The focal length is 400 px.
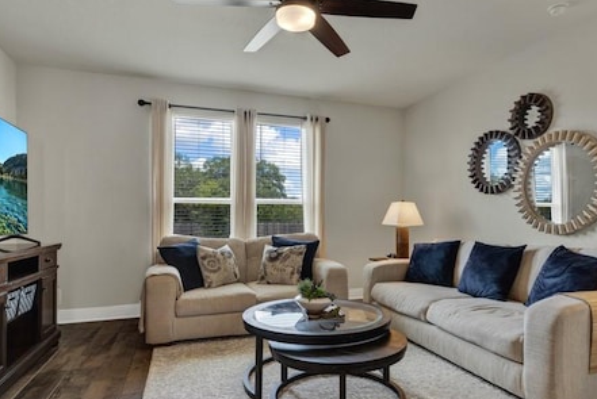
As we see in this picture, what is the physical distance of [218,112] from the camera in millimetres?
4801

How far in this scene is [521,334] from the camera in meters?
2.19

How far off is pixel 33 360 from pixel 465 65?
453 cm

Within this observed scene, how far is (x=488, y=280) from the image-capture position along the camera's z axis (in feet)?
10.0

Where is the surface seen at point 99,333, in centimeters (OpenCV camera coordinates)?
(-186, 127, 388)

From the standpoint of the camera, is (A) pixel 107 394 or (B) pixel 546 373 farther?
(A) pixel 107 394

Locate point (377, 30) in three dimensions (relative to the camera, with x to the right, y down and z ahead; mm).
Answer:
(652, -1378, 3319)

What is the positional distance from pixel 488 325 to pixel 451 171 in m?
2.50

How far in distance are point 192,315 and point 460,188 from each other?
10.1 feet

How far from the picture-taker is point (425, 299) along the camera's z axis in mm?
3117

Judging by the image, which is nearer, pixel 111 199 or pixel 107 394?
pixel 107 394

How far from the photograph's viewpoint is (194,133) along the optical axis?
15.6 feet

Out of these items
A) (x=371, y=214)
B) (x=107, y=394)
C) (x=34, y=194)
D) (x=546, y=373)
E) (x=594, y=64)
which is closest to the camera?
(x=546, y=373)

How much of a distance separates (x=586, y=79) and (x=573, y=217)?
3.61 ft

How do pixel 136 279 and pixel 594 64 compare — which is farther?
pixel 136 279

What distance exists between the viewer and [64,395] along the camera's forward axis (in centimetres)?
255

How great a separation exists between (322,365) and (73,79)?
4.05 m

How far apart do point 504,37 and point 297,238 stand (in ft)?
9.15

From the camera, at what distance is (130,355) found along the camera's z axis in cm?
326

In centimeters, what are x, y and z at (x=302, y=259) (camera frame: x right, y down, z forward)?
(5, 62, 412)

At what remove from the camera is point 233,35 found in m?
3.47

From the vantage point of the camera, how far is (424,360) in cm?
291

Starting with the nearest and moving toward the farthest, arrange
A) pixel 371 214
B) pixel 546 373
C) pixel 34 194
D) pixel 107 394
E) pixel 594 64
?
1. pixel 546 373
2. pixel 107 394
3. pixel 594 64
4. pixel 34 194
5. pixel 371 214
